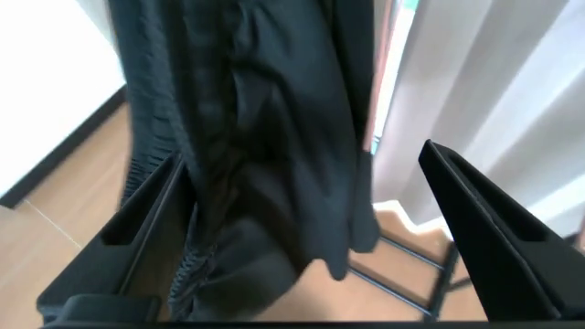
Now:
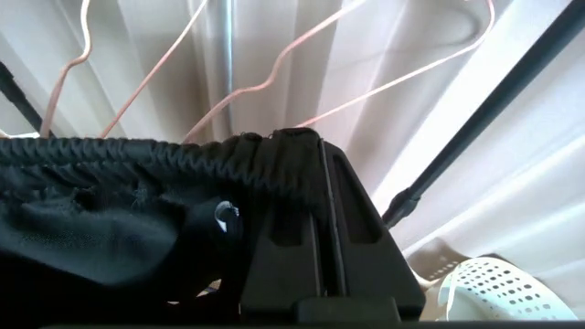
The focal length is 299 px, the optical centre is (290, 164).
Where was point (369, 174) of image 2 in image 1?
[556, 162]
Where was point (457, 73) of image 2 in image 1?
out of view
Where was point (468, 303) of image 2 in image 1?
out of view
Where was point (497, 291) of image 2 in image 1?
out of view
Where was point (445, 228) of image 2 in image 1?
out of view
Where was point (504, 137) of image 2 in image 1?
out of view
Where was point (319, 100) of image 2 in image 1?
[518, 65]
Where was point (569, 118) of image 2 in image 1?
out of view
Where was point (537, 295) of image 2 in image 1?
out of view
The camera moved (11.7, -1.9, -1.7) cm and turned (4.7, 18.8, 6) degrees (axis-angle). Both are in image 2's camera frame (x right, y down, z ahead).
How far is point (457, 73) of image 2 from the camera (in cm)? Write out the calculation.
Same point in image 1: out of view, so can't triangulate
Depth by eye ≈ 46.1 cm
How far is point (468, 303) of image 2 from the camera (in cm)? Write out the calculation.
Same point in image 1: out of view, so can't triangulate
Depth by eye ≈ 116.4 cm
